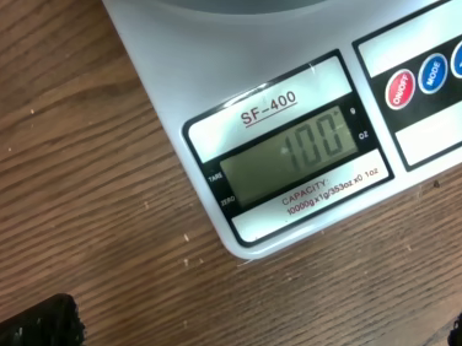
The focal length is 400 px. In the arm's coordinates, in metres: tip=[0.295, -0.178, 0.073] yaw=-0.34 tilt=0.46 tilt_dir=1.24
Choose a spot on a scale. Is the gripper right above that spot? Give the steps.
Scale: at (328, 101)
Going straight down, the gripper lands at: (275, 255)
Gap right in the picture ≈ 0.021 m
Gap up in the picture ≈ 0.065 m
Picture right, in the arm's axes = (cos(yaw), sin(yaw)) = (cos(-0.34), sin(-0.34)) = (0.943, -0.333)
Picture up, in the arm's axes = (-sin(yaw), cos(yaw)) = (0.333, 0.943)
Move = gap right × picture right + gap up × picture up = 0.021 × (0.943, -0.333) + 0.065 × (0.333, 0.943) = (0.041, 0.054) m
New position = tip + move = (0.295, -0.178) + (0.041, 0.054) = (0.336, -0.124) m
Distance to move = √(0.041² + 0.054²) = 0.068 m
Lined up (within 0.02 m)? 0.068 ≥ 0.02, so no
